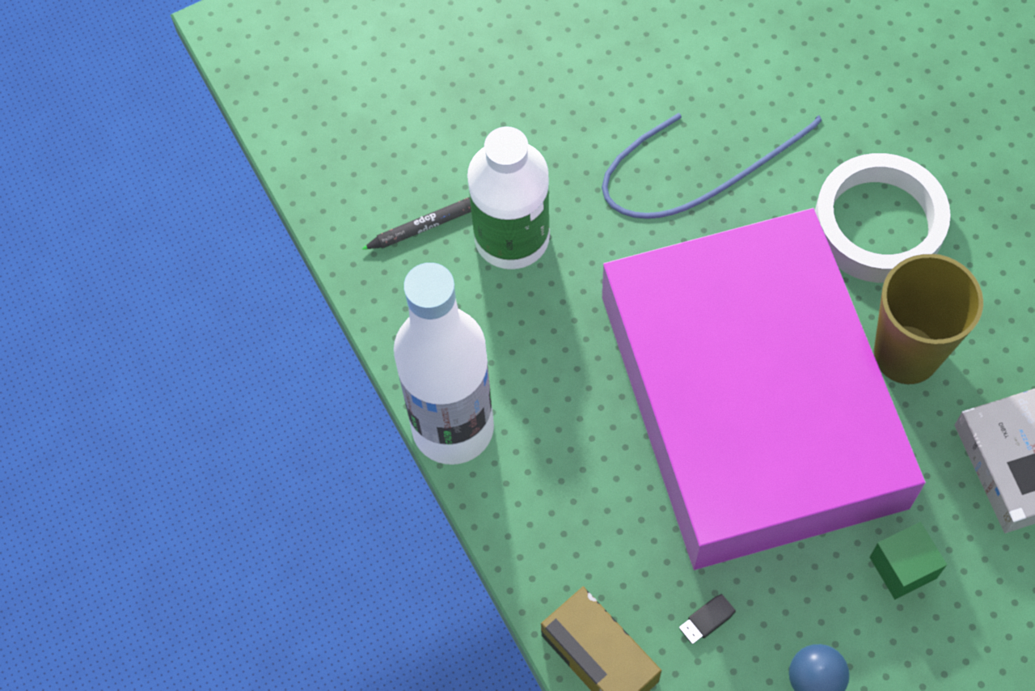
What depth does the camera see the plug at 707,618 at in centimetres?
113.4 cm.
what is distance of the bottle at 509,200 to the camera
(in centimetres)
116.7 cm.
Is the box at 598,646 nearer the camera than point 65,472, or is it the reverse?
The box at 598,646.
For point 245,439 and point 210,53, whose distance to the camera is larger?
Point 245,439.
How far from the camera would you say the cube at 907,560 is in centimetres?
111.9 cm.
Between point 455,380 and point 497,364, which is further from where the shot was taken?
Point 497,364.
Estimate depth: point 785,387. (in centimetres)
114.8 cm.
What depth does the camera see point 832,289 at in centimetres?
117.8 cm.
